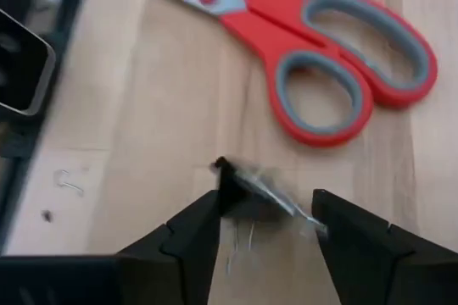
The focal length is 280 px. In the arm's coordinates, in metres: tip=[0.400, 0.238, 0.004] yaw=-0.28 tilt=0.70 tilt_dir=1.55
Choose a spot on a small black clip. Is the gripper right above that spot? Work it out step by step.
Small black clip: at (251, 196)
Where the gripper would land: (267, 199)
Error right in the picture: about -0.007 m
Error up in the picture: about 0.001 m
Picture right, in the arm's axes = (cos(yaw), sin(yaw)) = (cos(-0.28), sin(-0.28)) = (0.961, -0.276)
Picture up, in the arm's axes = (-sin(yaw), cos(yaw)) = (0.276, 0.961)
Move = error right * picture right + error up * picture up = -0.007 * (0.961, -0.276) + 0.001 * (0.276, 0.961) = (-0.006, 0.003) m
New position = tip + move = (0.400, 0.238) + (-0.006, 0.003) = (0.394, 0.241) m
Length of the move = sqrt((-0.006)^2 + 0.003^2) = 0.007 m
Lined up (within 0.02 m)? 0.007 < 0.02, so yes
